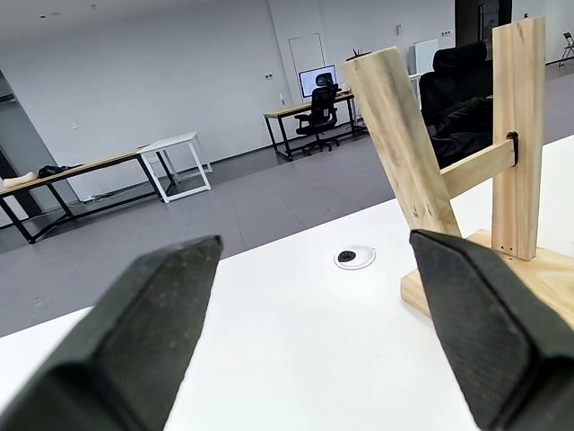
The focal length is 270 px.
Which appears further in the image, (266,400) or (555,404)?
(266,400)

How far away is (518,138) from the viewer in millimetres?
243

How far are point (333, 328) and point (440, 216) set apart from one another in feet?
0.55

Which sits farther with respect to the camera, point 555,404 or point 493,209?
point 493,209

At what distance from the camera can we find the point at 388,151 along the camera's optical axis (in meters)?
0.21

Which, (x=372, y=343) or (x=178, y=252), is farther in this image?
(x=372, y=343)

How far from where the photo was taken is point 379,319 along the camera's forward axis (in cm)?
30.0

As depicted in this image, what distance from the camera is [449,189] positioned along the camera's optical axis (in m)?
0.22

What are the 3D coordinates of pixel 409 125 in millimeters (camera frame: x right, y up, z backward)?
(76, 71, -187)

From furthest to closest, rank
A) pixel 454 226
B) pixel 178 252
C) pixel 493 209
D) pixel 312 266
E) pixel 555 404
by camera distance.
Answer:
pixel 312 266 > pixel 493 209 > pixel 454 226 > pixel 178 252 > pixel 555 404

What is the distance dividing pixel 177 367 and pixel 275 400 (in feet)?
0.72

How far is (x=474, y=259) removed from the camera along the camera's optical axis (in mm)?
66

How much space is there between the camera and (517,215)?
275 mm

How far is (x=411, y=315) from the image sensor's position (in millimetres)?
294

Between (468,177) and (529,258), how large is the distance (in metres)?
0.14

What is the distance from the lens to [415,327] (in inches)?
11.02

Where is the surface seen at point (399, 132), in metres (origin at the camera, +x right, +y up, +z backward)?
(0.071, 0.068, -0.191)

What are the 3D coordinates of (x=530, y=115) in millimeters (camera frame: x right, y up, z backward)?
(197, 97, -229)

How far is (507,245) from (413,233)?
276mm

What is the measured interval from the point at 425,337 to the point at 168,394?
264mm

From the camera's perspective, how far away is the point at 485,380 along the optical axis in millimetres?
60

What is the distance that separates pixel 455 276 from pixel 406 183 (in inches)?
6.03

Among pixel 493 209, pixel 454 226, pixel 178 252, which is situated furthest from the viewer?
pixel 493 209
